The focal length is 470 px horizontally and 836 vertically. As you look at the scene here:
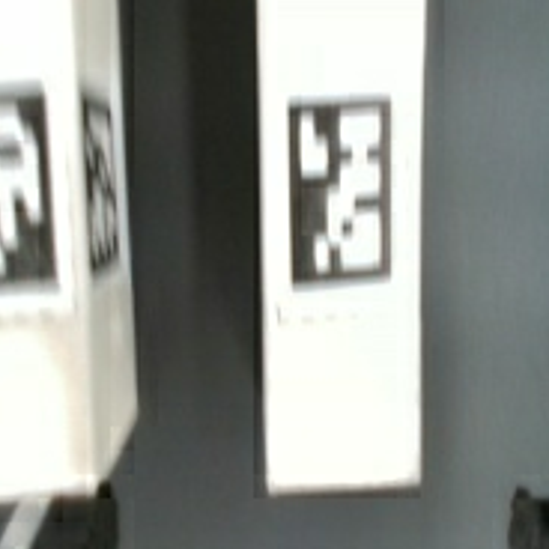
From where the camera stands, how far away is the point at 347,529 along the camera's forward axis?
0.407ft

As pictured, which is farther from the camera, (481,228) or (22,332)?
(481,228)

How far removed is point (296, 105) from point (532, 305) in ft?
0.253

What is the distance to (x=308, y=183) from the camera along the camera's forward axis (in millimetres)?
88

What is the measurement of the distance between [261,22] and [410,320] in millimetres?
42

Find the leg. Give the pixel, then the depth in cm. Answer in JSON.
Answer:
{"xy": [347, 234], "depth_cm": 8.8}

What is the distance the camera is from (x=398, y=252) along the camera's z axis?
0.292 feet

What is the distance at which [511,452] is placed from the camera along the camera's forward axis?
4.94 inches

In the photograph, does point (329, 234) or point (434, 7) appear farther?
point (434, 7)

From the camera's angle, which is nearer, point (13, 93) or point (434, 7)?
point (13, 93)

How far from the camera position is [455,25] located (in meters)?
0.117

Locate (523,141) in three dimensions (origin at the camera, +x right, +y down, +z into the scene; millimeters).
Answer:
(64, -19, 120)

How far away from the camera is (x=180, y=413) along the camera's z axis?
120 mm

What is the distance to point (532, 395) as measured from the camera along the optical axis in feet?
0.410

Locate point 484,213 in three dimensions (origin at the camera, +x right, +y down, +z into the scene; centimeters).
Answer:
(5.4, -0.9, 12.1)

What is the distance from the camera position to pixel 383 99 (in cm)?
8.7

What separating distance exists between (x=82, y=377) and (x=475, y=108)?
0.098 metres

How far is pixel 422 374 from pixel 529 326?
0.029 meters
